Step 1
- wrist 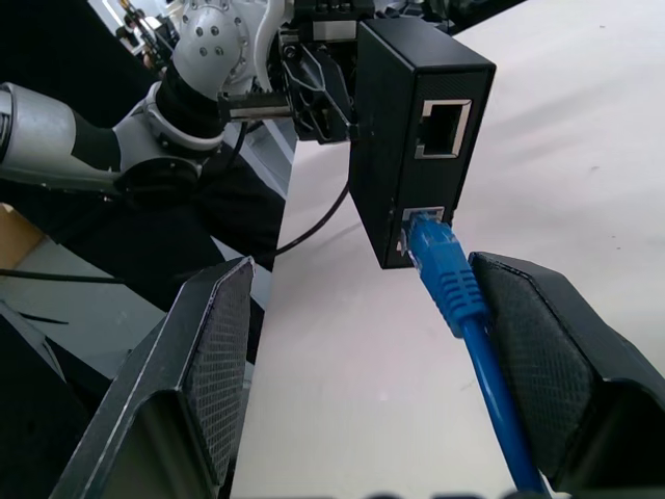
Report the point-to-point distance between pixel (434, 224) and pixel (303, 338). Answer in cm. Close to 19.4 centimetres.
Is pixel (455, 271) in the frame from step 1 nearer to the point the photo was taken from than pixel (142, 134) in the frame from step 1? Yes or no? yes
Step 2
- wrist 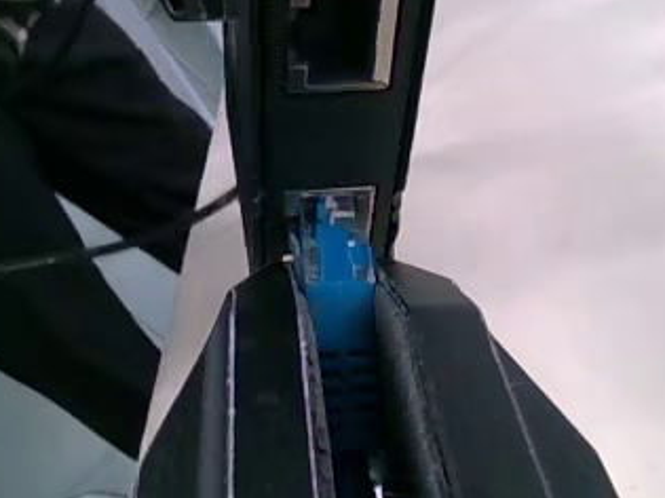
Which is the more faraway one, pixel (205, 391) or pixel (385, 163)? Pixel (385, 163) is farther.
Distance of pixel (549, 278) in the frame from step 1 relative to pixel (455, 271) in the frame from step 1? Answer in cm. 2.1 centimetres
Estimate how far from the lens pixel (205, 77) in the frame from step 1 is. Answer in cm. That's 27.1 centimetres.
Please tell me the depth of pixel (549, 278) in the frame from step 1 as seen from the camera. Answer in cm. It's about 7.5 centimetres away.
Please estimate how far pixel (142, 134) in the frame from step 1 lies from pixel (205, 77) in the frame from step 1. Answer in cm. About 7.6 centimetres apart.
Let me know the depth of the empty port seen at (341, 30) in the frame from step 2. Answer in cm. About 8.7 centimetres.
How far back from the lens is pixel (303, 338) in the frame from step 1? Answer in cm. Its depth is about 28.3 centimetres.
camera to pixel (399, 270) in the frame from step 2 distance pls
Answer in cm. Close to 8.9 centimetres.
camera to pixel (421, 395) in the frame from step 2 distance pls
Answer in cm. About 7.0 centimetres.
